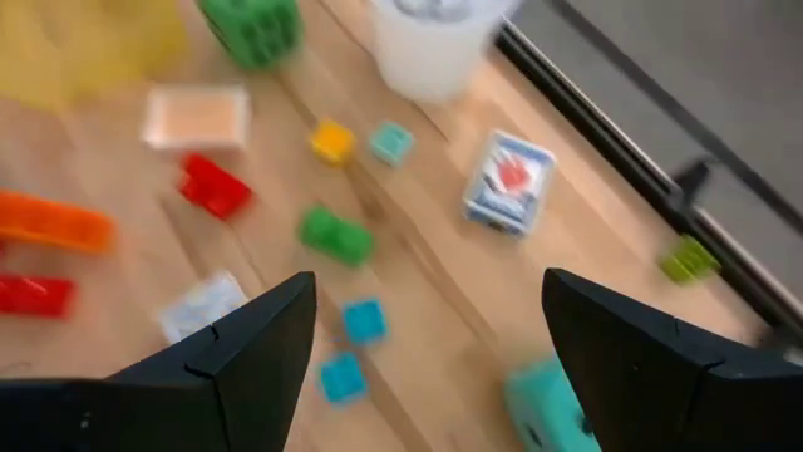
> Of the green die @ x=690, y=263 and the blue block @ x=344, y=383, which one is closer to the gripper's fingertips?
blue block
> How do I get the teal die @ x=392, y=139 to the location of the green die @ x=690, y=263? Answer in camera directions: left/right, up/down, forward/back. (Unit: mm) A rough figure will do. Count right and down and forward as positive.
[276, 118, -29]
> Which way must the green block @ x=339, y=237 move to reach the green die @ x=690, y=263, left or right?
right
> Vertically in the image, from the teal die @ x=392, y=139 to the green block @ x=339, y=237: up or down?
down
